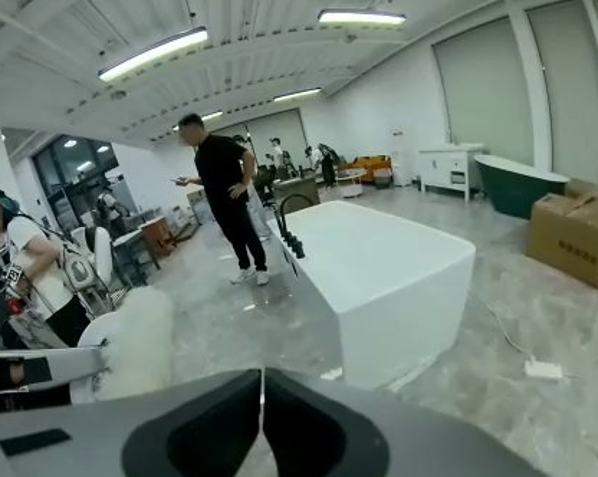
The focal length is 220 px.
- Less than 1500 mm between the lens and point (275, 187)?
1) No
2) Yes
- 1)
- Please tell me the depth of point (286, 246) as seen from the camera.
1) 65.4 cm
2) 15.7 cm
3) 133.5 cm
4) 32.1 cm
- 3)
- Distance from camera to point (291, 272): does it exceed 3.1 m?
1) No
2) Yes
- 1)
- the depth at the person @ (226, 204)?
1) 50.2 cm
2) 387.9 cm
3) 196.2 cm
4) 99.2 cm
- 3)
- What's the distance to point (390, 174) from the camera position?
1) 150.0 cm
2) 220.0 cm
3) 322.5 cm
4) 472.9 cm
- 4)
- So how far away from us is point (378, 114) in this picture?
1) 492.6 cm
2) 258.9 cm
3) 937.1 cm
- 1)
